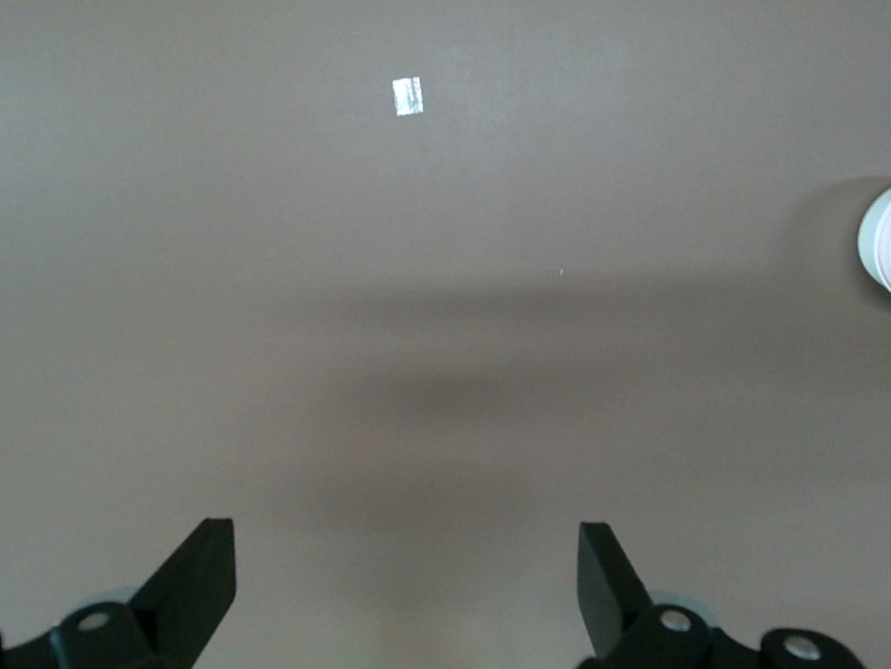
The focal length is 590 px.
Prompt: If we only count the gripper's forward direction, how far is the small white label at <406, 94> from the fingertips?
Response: Around 0.367 meters to go.

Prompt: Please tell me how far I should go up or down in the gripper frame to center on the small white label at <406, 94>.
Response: It's 0.222 meters up.

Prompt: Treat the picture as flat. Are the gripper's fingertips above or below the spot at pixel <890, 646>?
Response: In the picture, the gripper's fingertips are above the spot at pixel <890, 646>.

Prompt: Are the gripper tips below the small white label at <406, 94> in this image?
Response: Yes.

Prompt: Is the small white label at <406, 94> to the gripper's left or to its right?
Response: For the small white label at <406, 94>, it's left.

